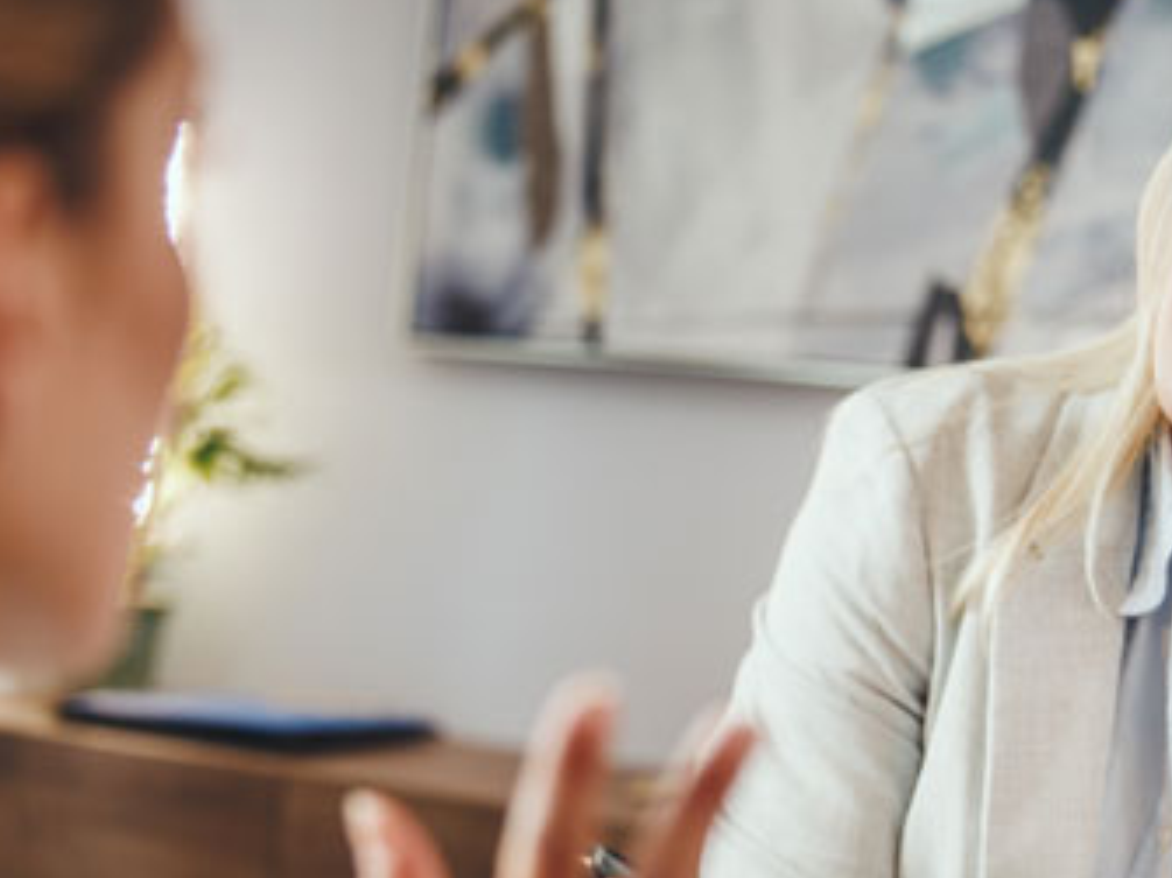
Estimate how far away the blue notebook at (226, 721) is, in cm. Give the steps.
Edges: (59, 704), (428, 742)
Physical size ~ 38.2 cm
Size in the image = sqrt((428 - 59)**2 + (742 - 704)**2) = 371 px
Focal length ~ 2390 px
Distance = focal length * physical size / size in the image = 2390 * 38.2 / 371 = 246.1 cm
